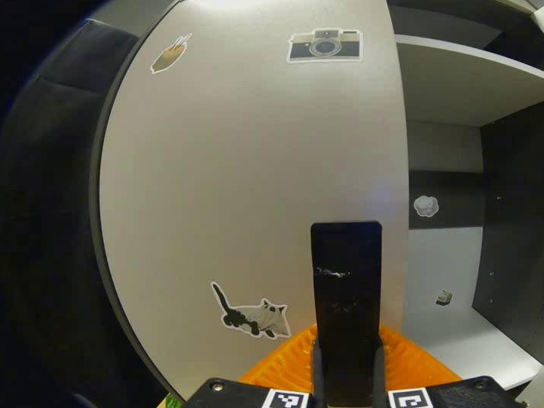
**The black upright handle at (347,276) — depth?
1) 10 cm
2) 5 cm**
1

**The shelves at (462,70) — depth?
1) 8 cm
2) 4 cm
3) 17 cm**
3

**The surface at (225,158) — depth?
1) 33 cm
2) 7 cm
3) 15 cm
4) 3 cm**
3

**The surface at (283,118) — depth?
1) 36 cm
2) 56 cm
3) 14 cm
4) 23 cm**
3

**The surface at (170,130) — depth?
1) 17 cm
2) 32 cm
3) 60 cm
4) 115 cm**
1

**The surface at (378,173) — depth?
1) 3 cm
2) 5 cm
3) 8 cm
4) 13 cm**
4

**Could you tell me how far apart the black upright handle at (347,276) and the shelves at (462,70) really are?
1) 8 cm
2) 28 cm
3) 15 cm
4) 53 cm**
2

